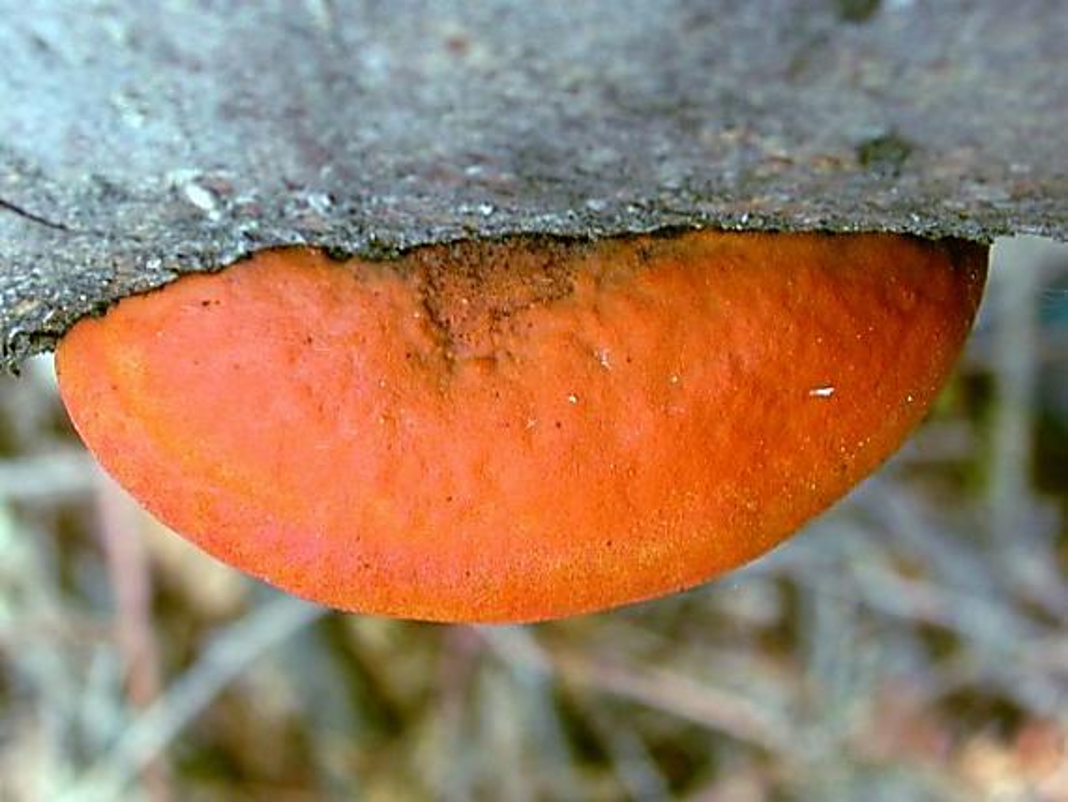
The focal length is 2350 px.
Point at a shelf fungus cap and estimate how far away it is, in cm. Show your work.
Position in the image: (514, 405)
Endpoints: (87, 443), (949, 368)
Size in the image = sqrt((949 - 87)^2 + (443 - 368)^2) = 865 px
Actual size ≈ 6.0 cm
Depth = focal length * actual size / size in the image = 2350 * 6.0 / 865 = 16.3 cm
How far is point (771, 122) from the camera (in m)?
0.136
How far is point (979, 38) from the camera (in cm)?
12.6
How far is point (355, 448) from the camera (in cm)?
16.1
